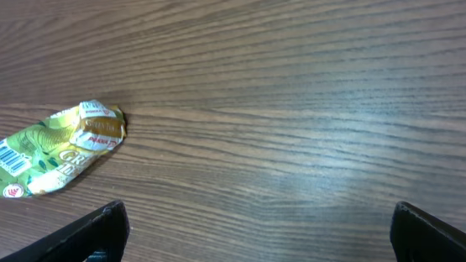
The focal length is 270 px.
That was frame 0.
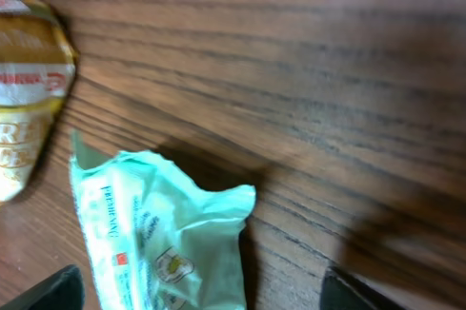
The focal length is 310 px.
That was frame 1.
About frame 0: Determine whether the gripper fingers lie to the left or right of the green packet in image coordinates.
right
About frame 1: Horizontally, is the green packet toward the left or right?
left
